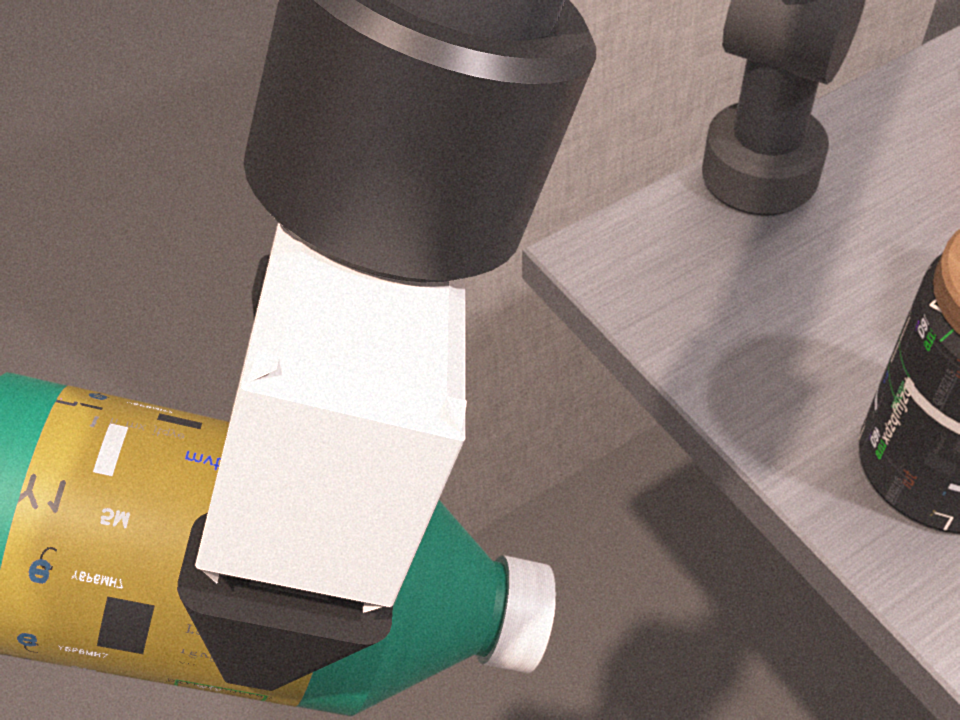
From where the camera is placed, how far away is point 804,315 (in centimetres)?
60.7

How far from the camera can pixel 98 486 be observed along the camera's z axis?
0.857 feet

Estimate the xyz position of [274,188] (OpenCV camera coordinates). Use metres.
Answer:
(-0.038, -0.031, 0.207)

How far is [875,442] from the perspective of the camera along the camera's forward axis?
0.523 metres

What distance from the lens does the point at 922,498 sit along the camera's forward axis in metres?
0.509

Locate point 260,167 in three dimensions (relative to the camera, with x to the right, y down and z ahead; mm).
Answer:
(-41, -36, 209)

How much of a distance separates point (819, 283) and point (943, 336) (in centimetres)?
17.6

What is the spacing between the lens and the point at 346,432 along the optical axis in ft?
0.620

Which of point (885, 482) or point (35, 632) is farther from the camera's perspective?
point (885, 482)

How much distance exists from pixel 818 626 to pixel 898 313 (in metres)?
0.855

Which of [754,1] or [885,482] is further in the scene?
[754,1]

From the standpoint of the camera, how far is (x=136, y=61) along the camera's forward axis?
2089 millimetres

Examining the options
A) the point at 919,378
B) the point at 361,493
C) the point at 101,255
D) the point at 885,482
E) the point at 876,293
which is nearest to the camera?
the point at 361,493

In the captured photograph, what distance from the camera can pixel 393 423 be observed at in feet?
0.617

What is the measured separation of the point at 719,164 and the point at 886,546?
237 mm

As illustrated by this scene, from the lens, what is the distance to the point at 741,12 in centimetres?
57.3

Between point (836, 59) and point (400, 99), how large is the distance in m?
0.454

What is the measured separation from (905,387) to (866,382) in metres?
0.096

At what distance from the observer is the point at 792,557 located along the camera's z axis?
21.33 inches

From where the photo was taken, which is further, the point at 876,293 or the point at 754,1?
the point at 876,293

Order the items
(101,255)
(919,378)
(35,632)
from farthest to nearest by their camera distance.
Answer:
1. (101,255)
2. (919,378)
3. (35,632)

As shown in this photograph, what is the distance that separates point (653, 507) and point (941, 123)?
84.8cm

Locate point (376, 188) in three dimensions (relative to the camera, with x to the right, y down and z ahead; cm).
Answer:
(-1.8, -3.0, 19.6)
